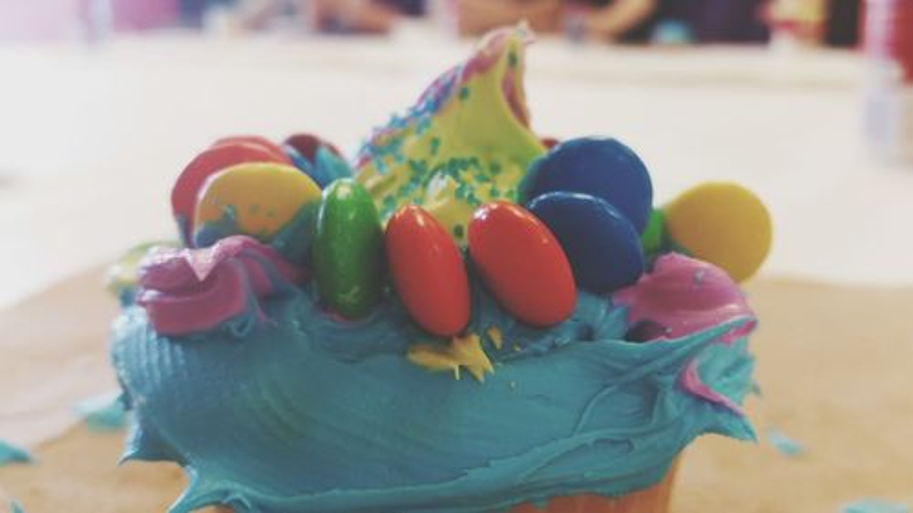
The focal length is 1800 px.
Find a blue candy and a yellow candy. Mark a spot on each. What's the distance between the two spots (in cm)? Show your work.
Blue candy: pixel (594, 176), depth ~ 18.7 cm
Yellow candy: pixel (254, 198), depth ~ 18.8 cm
Gap across the image ~ 3.6 cm
Depth gap = 18.8 - 18.7 = 0.1 cm
Total distance = sqrt(gap across the image**2 + depth gap**2) = sqrt(3.6**2 + 0.1**2) = 3.6 cm
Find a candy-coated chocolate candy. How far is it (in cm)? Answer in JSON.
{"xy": [349, 251], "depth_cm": 18.0}
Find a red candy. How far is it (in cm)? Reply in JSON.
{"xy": [428, 271], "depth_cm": 17.5}
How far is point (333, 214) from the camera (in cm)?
18.1
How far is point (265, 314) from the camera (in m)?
0.186
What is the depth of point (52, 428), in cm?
23.4
